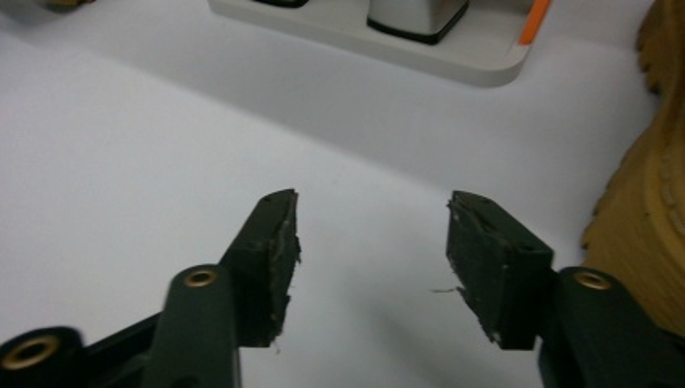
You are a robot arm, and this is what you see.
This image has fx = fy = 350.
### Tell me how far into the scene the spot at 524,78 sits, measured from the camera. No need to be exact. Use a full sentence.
The estimated depth of the spot at 524,78 from the camera is 20 centimetres.

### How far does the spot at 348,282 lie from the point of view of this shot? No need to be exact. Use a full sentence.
Relative to the camera, the spot at 348,282 sits at a depth of 14 centimetres.

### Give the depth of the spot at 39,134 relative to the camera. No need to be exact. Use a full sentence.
Relative to the camera, the spot at 39,134 sits at a depth of 21 centimetres.

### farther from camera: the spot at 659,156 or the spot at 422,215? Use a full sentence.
Given the spot at 659,156 and the spot at 422,215, the farther one from the lens is the spot at 422,215.

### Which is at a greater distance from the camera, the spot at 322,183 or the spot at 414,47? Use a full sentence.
Given the spot at 322,183 and the spot at 414,47, the farther one from the lens is the spot at 414,47.

